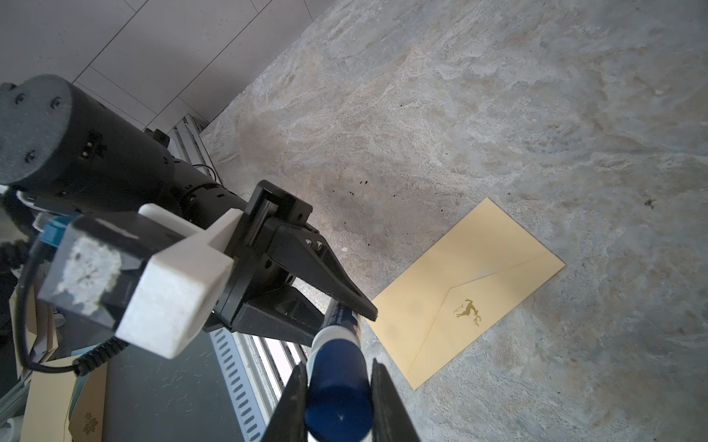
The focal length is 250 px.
[request] Were the dark blue cap at (340, 410) swapped with the envelope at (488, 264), would the dark blue cap at (340, 410) move toward the left side of the frame?
[reply] No
[request] When pixel columns are numbered from the left, which object has the smaller column index, the dark blue cap at (340, 410) or the envelope?
[reply] The dark blue cap
[request] In a nearest-first ordering of the envelope and the dark blue cap at (340, 410) by distance from the camera, would placing the dark blue cap at (340, 410) first be correct or wrong?
[reply] Correct
